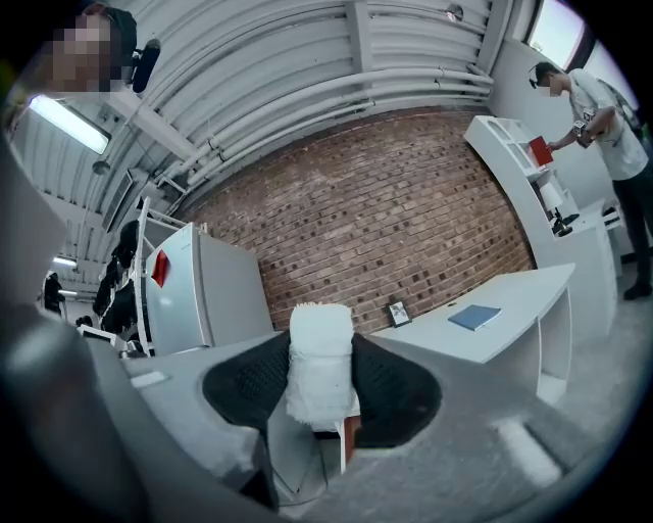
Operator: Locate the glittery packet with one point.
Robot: Not in view.
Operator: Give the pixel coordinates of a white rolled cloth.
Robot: (320, 380)
